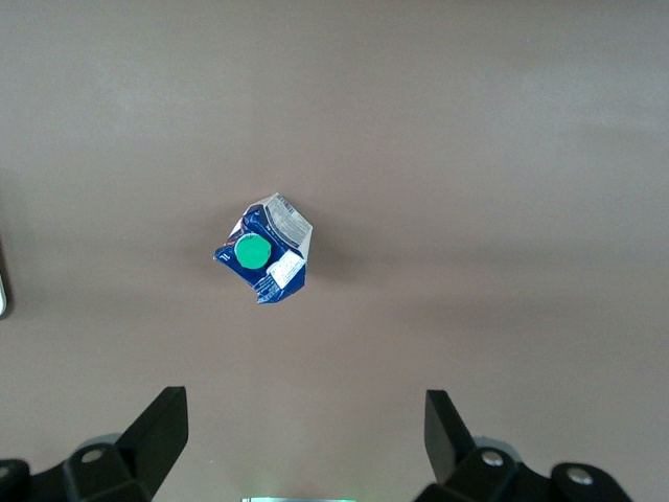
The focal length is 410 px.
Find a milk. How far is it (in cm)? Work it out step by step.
Position in the image: (263, 254)
Edges: (239, 219), (304, 284)
Span in the image = sqrt((304 - 239)^2 + (284 - 219)^2) = 92 px
True span ≈ 9.1 cm
Distance from the camera = focal length * true span / span in the image = 410 * 9.1 / 92 = 40.6 cm
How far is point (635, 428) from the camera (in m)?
0.66
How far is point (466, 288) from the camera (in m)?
0.60
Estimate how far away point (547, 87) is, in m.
0.53
